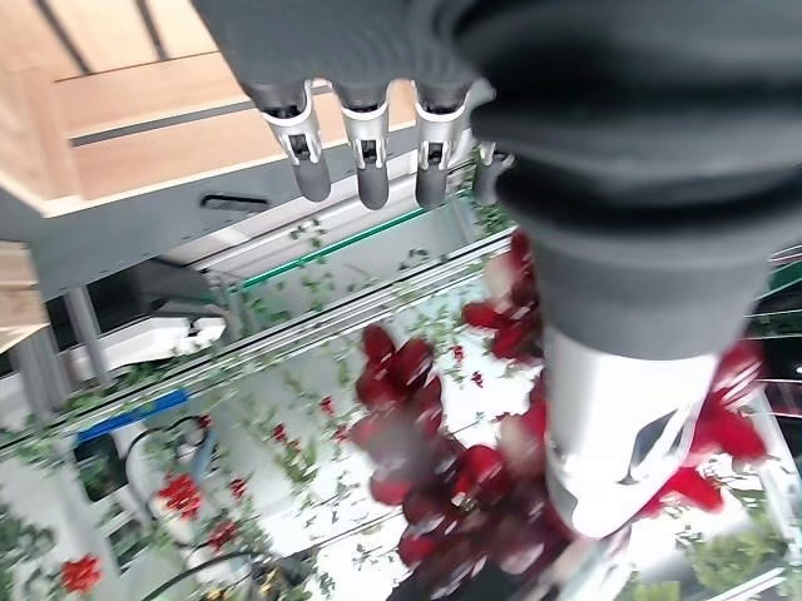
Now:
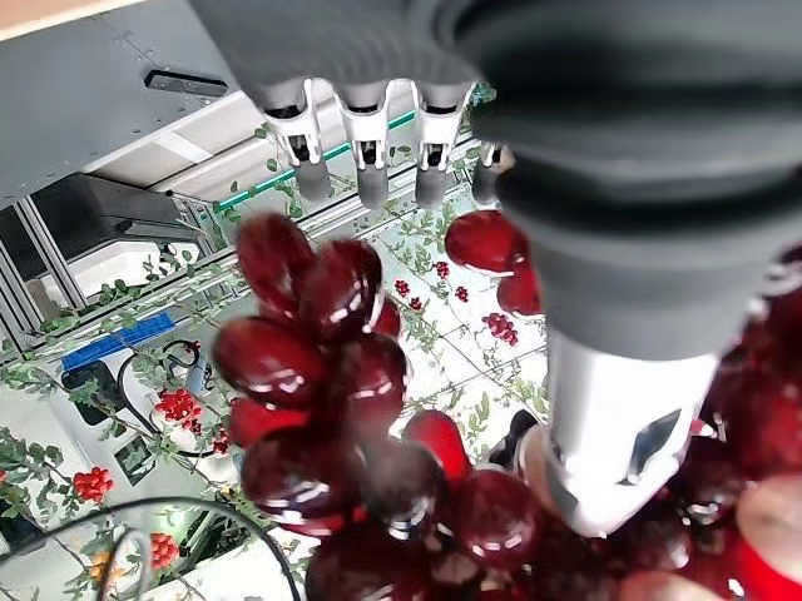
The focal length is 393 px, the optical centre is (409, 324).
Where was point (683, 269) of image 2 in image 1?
on the gripper
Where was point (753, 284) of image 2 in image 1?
on the gripper
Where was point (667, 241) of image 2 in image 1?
on the gripper
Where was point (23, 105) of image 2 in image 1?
[89, 220]
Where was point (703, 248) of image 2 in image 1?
on the gripper
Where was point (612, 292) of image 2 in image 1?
on the gripper
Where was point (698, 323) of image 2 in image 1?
on the gripper
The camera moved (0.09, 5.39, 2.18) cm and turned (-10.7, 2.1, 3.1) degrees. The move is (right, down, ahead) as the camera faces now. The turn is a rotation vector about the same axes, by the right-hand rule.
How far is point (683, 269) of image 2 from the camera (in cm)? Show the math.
In image 1: it moves with the camera, so can't triangulate
Estimated depth ≈ 5.7 cm
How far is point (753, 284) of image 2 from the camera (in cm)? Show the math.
In image 1: it moves with the camera, so can't triangulate
Estimated depth ≈ 6.0 cm
